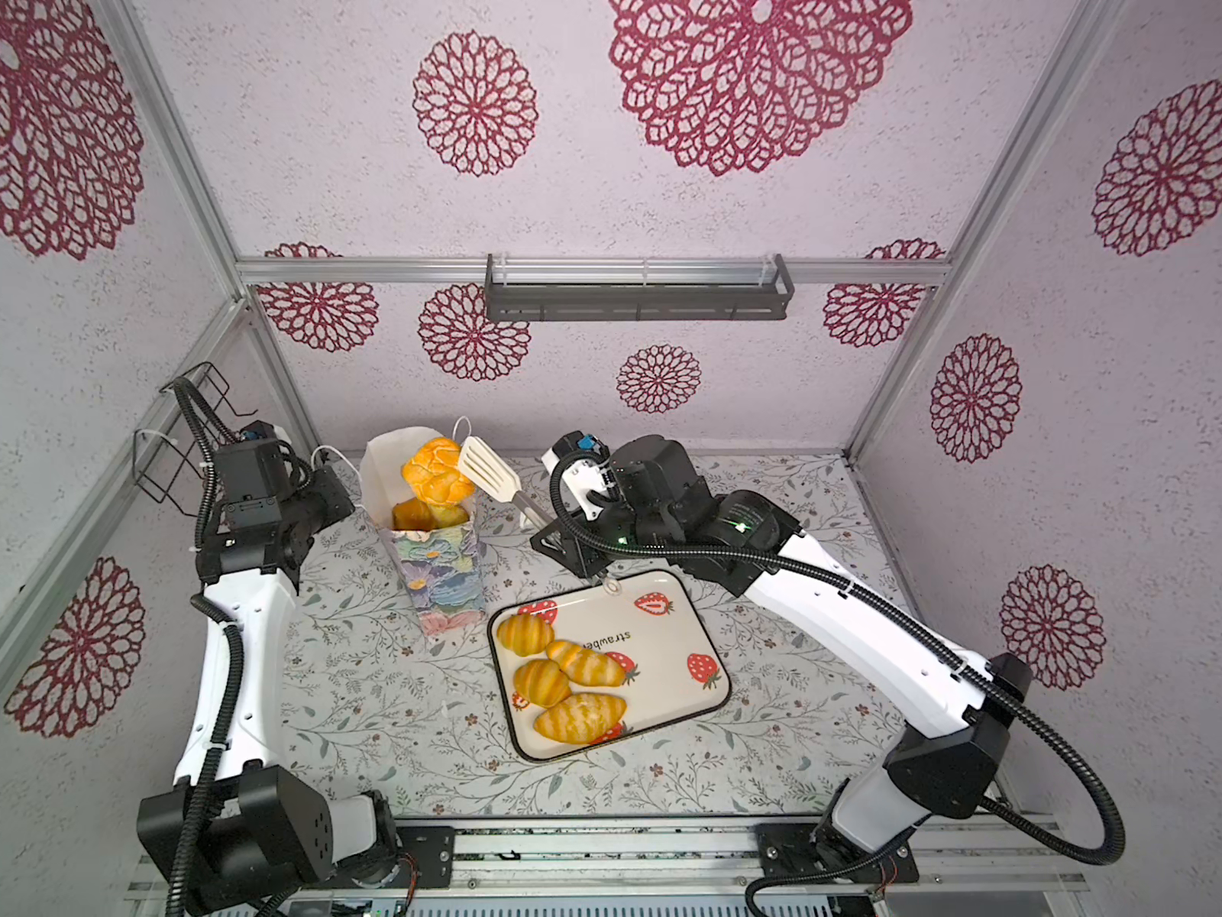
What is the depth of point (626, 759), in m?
0.843
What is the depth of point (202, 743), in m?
0.413
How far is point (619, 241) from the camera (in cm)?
92.9
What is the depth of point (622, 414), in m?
1.219
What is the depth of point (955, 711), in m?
0.417
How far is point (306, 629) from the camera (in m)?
0.982
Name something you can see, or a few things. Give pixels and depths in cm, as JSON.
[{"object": "striped roll", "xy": [596, 668], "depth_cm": 89.7}, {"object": "large oval striped loaf", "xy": [580, 717], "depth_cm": 83.2}, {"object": "aluminium base rail", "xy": [702, 868], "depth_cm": 75.7}]
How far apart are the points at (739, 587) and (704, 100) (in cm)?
68.9
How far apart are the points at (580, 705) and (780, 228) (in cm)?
81.1
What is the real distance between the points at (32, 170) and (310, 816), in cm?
71.7
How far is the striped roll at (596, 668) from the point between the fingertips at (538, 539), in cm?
31.5
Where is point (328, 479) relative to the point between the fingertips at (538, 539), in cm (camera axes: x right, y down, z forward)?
-25.2, -7.2, 0.2
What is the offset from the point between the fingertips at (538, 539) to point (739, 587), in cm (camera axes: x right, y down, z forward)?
18.3, 3.1, -18.9
